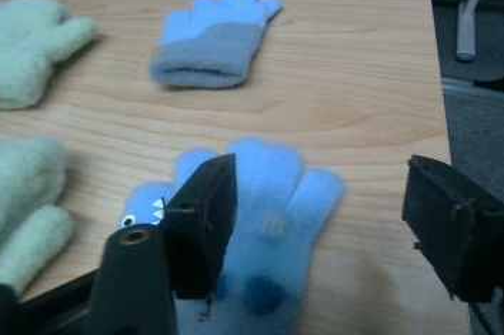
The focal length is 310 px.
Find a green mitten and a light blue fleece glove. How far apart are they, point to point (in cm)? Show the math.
Green mitten: pixel (29, 224), depth ≈ 11.7 cm
Light blue fleece glove: pixel (290, 196), depth ≈ 13.0 cm
Difference across the image ≈ 9.9 cm
Depth difference = 13.0 - 11.7 = 1.3 cm
Distance = √(difference across the image² + depth difference²) = √(9.9² + 1.3²) = 10.0 cm
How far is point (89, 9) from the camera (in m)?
0.267
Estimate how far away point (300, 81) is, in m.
0.192
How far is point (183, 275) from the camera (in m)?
0.072
